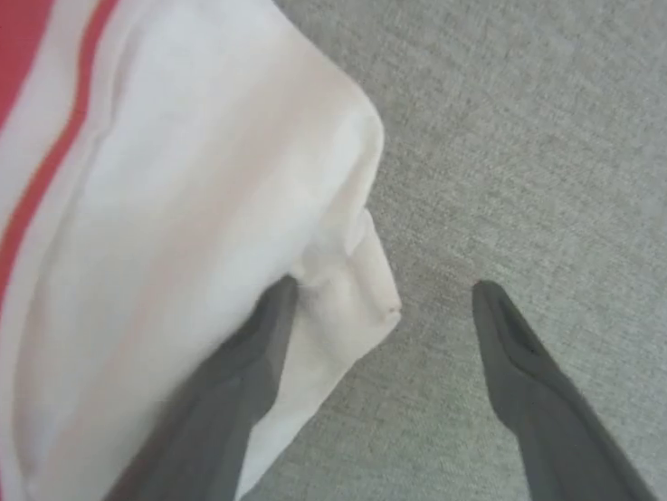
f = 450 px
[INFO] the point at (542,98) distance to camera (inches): 4.2
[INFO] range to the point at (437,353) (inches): 4.2
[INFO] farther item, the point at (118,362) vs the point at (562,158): point at (562,158)
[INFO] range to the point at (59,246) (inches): 3.5
